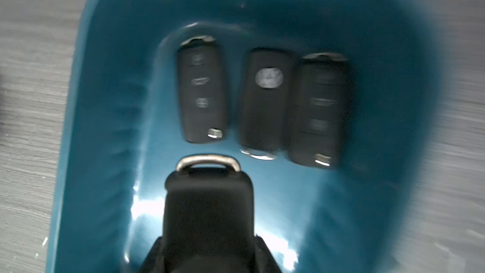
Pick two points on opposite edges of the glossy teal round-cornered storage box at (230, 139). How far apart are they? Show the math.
Real size ≈ 15.6 cm
Endpoints: (64, 119), (417, 163)
Apparent size = sqrt((417 - 64)^2 + (163 - 119)^2) = 356 px
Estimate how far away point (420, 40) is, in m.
0.083
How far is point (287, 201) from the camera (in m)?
0.158
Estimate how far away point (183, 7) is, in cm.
13.7
